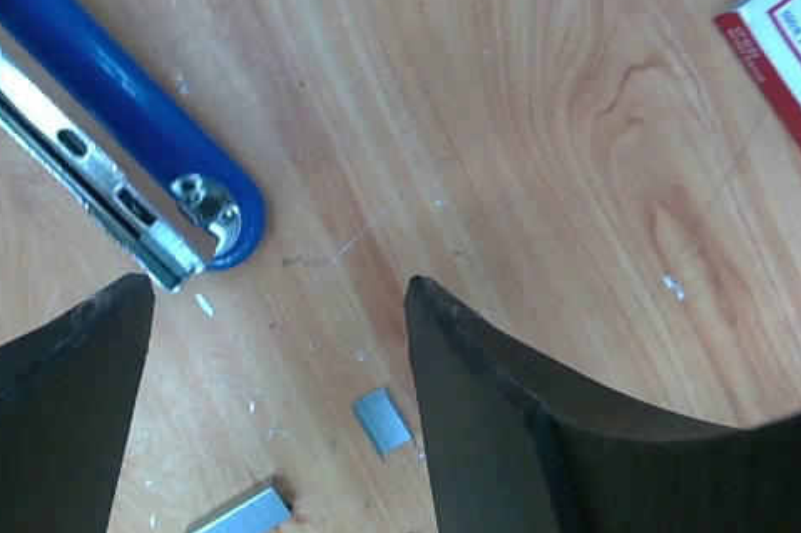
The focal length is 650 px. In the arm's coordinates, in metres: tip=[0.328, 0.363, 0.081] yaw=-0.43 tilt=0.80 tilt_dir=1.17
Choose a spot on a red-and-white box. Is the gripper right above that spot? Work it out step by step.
Red-and-white box: pixel (786, 29)
Going straight down, the gripper lands at: (290, 256)
Offset right in the image ~ 0.145 m
Offset up in the image ~ 0.071 m
Image right, in the arm's axes = (cos(yaw), sin(yaw)) = (cos(-0.43), sin(-0.43)) = (0.909, -0.417)
Image up, in the arm's axes = (-sin(yaw), cos(yaw)) = (0.417, 0.909)
Move = offset right * image right + offset up * image up = 0.145 * (0.909, -0.417) + 0.071 * (0.417, 0.909) = (0.161, 0.004) m
Goal = tip + move = (0.328, 0.363) + (0.161, 0.004) = (0.489, 0.367) m
Distance to move = sqrt(0.161**2 + 0.004**2) = 0.161 m
Lined up (within 0.02 m)? 0.161 >= 0.02, so no
